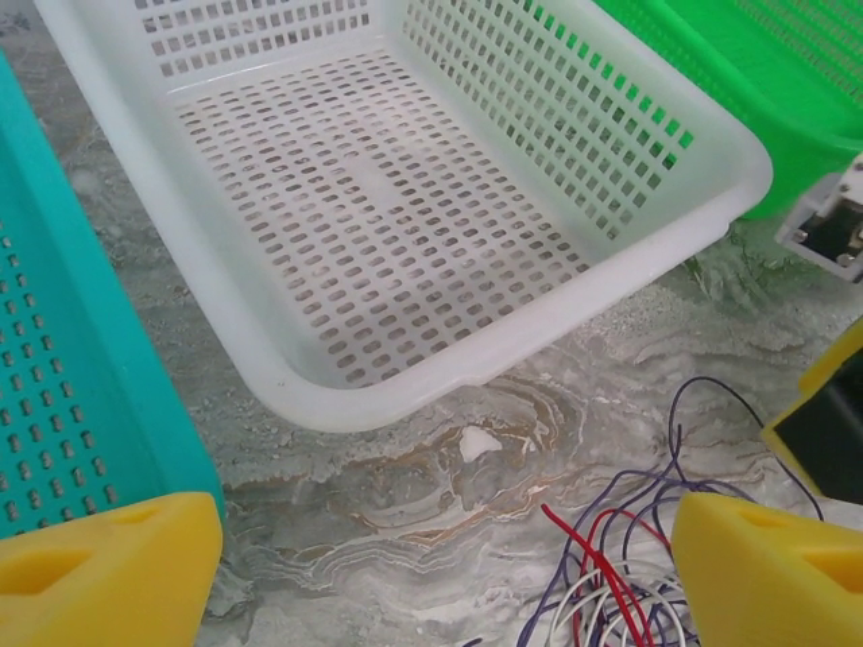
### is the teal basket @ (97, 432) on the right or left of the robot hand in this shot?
Left.

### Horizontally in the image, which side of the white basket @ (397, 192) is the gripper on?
Right.

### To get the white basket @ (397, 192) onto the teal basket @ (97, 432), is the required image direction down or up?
Down.

